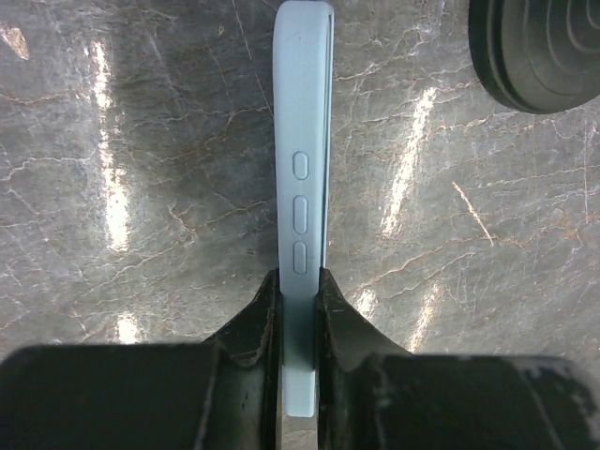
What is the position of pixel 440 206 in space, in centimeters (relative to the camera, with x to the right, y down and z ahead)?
(7.8, -1.1, 21.2)

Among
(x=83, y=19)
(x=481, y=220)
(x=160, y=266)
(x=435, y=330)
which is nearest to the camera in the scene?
(x=83, y=19)

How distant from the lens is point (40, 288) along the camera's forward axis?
0.514 feet

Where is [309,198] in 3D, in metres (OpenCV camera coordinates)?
(0.001, -0.007, 0.098)

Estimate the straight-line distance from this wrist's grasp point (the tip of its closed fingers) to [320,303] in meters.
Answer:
0.042

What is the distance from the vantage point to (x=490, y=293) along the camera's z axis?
0.896ft

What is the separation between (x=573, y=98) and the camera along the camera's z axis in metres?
0.186

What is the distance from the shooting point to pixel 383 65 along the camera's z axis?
15.9 cm

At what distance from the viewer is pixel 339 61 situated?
152mm

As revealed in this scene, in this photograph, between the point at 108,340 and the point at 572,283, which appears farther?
the point at 572,283

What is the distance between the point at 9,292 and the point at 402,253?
195mm

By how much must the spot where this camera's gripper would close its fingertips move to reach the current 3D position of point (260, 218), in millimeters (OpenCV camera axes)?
(-20, -22, 27)

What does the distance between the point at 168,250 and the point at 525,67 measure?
0.184 metres

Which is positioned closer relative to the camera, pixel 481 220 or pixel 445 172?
pixel 445 172

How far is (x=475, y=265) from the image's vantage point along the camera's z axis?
250 millimetres

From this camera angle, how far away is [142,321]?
182 mm

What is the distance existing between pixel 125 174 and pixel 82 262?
0.045 meters

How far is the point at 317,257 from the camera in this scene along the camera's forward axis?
0.108 metres

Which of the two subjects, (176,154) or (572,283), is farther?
(572,283)

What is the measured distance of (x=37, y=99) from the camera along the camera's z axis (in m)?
0.124

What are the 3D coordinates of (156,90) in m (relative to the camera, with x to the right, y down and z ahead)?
(-0.055, -0.050, 0.135)

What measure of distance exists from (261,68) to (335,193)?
6.9 cm

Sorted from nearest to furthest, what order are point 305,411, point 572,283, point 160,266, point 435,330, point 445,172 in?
point 305,411, point 160,266, point 445,172, point 435,330, point 572,283

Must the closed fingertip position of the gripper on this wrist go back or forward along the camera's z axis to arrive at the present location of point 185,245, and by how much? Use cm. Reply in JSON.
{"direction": "forward", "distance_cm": 2.0}

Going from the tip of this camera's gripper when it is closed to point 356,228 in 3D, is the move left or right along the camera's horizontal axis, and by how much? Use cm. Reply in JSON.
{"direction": "right", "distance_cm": 2.9}

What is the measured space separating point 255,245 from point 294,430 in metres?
0.172

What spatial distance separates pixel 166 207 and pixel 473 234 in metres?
0.184
